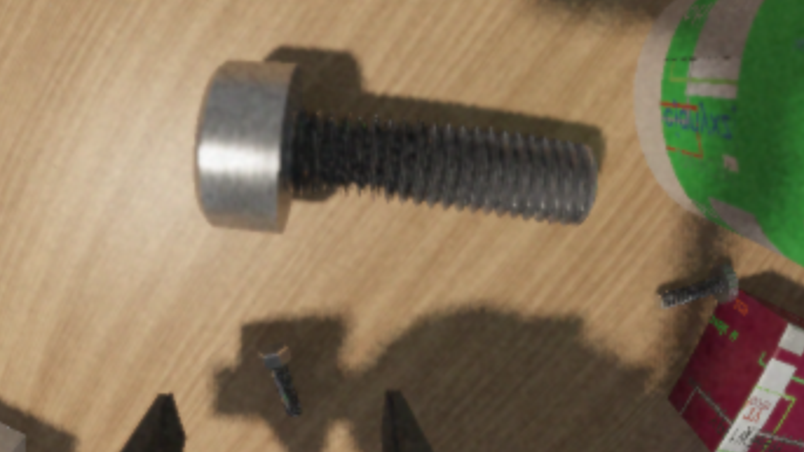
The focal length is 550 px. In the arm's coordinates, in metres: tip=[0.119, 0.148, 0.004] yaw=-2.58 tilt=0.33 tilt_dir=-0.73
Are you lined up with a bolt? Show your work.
Bolt: pixel (282, 373)
Going straight down, the gripper lands at: (293, 362)
Gap right in the picture: about -0.003 m
Gap up in the picture: about -0.001 m
Picture right, in the arm's axes = (cos(yaw), sin(yaw)) = (cos(-2.58), sin(-2.58)) = (-0.846, -0.533)
Picture up, in the arm's axes = (-sin(yaw), cos(yaw)) = (0.533, -0.846)
Move = gap right * picture right + gap up * picture up = -0.003 * (-0.846, -0.533) + (-0.001) * (0.533, -0.846) = (0.002, 0.002) m
New position = tip + move = (0.119, 0.148) + (0.002, 0.002) = (0.121, 0.150) m
Distance to move = sqrt(0.002^2 + 0.002^2) = 0.003 m
Lined up (within 0.02 m)? 0.003 < 0.02, so yes
